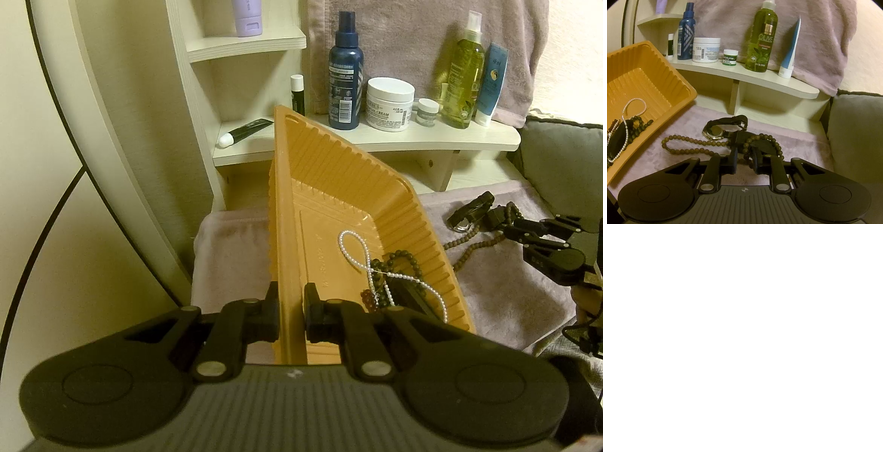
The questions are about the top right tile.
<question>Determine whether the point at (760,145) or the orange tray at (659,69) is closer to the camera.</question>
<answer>The point at (760,145).</answer>
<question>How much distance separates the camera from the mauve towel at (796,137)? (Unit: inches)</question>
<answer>10.2 in.</answer>
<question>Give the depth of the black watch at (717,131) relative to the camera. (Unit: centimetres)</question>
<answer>22.6 cm.</answer>
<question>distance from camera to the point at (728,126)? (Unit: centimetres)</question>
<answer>24.4 cm.</answer>
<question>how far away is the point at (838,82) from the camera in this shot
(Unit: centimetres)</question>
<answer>24.2 cm.</answer>
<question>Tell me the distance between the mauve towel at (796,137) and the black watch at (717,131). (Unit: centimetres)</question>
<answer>16.4 cm.</answer>
